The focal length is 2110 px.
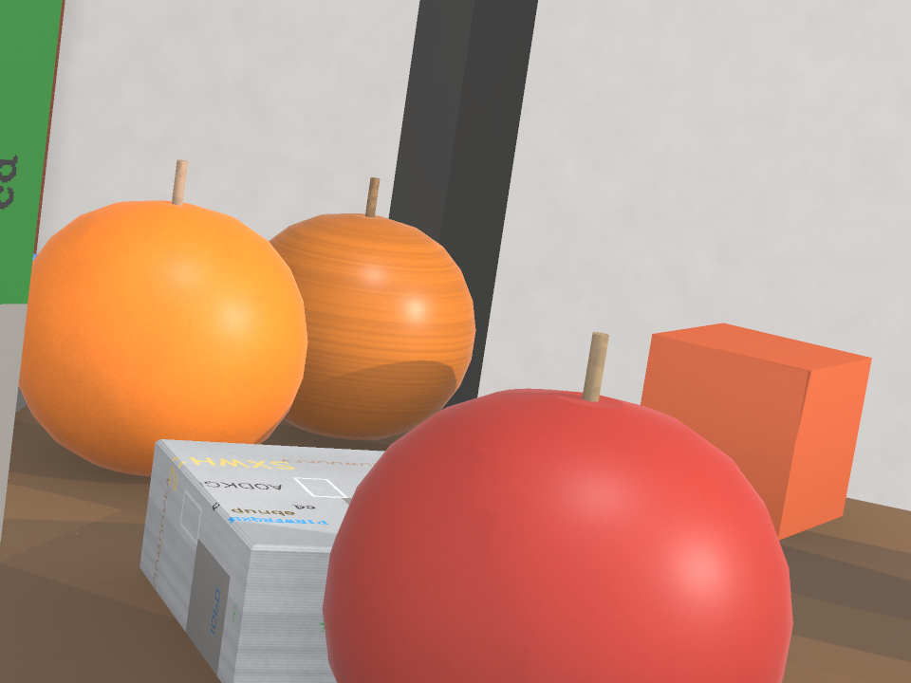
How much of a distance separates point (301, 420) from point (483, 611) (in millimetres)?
256

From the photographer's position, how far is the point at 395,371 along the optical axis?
52.9 cm

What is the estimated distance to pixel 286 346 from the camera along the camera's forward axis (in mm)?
475

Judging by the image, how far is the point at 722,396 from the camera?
52.2cm

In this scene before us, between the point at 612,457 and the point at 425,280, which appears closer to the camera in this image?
the point at 612,457

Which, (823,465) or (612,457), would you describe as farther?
(823,465)

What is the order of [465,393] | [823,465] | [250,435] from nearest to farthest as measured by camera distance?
1. [250,435]
2. [823,465]
3. [465,393]

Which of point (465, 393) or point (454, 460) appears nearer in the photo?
point (454, 460)

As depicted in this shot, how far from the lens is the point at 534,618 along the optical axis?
28.7 cm

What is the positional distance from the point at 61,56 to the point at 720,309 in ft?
3.651

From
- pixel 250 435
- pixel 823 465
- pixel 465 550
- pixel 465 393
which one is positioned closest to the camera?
pixel 465 550

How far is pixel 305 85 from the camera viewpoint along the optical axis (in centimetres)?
329.8

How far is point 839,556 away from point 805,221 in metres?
2.783

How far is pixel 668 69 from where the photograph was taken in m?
3.234

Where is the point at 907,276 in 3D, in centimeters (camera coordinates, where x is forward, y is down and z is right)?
(324.5, -10.0, 69.6)

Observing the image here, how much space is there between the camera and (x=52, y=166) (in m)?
3.363

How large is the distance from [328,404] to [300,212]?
281.6 cm

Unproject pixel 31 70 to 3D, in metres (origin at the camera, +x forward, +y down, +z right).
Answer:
(0.243, -0.031, -0.049)

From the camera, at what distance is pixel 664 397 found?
531mm

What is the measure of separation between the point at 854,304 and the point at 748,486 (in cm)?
300.2

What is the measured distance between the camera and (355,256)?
53.0cm

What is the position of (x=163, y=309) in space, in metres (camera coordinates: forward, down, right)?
(0.457, -0.007, -0.063)

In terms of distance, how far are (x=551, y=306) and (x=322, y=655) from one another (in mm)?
2960
